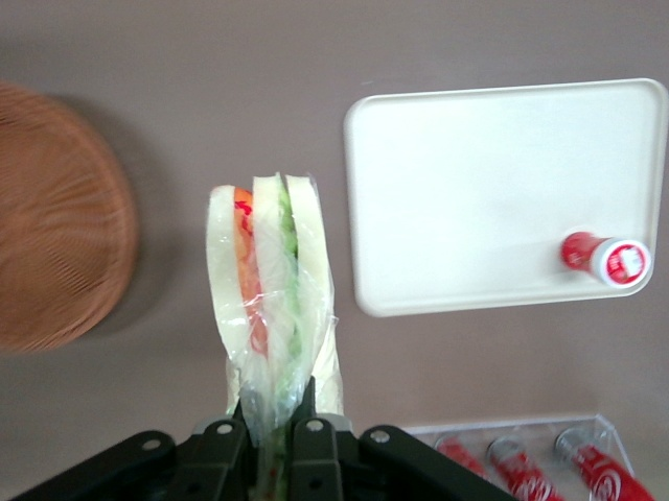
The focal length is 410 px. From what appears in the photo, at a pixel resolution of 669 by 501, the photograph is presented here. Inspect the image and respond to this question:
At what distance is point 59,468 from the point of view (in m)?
0.554

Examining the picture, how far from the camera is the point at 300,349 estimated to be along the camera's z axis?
0.139 metres

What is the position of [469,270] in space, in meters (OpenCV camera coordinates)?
(0.168, 0.019, 0.513)

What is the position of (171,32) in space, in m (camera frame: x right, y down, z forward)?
(-0.186, -0.251, 0.453)

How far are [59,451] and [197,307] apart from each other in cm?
28.6

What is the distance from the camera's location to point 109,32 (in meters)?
0.450

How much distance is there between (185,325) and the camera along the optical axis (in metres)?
0.519

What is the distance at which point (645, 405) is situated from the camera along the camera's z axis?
0.559 m

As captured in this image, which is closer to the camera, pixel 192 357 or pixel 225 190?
pixel 225 190

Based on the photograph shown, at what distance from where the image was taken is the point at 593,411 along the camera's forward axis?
56.0cm

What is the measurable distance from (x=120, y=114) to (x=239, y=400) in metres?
0.451

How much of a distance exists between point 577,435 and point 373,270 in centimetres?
36.4

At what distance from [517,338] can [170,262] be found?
0.459 m

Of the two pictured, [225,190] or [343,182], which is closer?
[225,190]

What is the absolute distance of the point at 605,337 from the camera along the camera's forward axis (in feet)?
1.766

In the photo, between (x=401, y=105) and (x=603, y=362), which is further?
(x=603, y=362)

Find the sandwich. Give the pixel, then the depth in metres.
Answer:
(270, 297), 0.147 metres

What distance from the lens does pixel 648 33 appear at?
466 mm
